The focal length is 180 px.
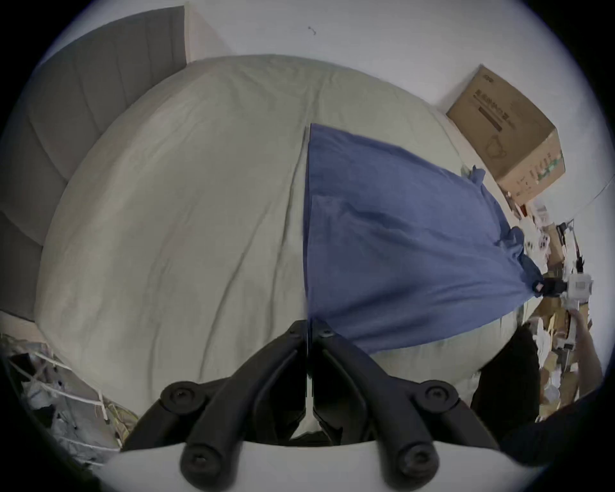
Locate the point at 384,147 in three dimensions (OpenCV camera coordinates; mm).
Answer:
(144, -185, 289)

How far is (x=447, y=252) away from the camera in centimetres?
25.7

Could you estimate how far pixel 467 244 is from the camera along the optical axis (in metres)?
0.276

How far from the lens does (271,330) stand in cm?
15.5

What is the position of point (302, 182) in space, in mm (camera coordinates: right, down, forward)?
(-7, -83, 224)

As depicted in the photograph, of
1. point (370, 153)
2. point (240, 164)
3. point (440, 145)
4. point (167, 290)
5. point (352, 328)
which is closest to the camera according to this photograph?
point (167, 290)

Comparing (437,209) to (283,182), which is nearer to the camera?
(283,182)

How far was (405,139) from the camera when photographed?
1.125ft

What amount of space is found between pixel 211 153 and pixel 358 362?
0.287 meters

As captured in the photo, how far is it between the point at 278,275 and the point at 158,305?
132 millimetres

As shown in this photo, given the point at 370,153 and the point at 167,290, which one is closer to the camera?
the point at 167,290

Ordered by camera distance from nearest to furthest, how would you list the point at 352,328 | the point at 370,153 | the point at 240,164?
1. the point at 352,328
2. the point at 240,164
3. the point at 370,153

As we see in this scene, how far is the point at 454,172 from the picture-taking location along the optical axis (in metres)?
0.354

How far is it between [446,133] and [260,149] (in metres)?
0.746

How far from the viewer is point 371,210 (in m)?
0.233

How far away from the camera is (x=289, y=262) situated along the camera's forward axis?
183 mm

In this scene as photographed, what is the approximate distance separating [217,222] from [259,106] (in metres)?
0.272

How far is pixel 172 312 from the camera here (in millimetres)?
138

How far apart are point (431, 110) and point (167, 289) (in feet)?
3.749

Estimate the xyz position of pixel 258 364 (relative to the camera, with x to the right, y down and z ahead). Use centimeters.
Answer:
(-2.0, 4.9, 6.3)

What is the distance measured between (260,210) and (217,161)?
0.345 feet

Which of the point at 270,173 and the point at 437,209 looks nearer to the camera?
the point at 270,173

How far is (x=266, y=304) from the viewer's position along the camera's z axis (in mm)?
162
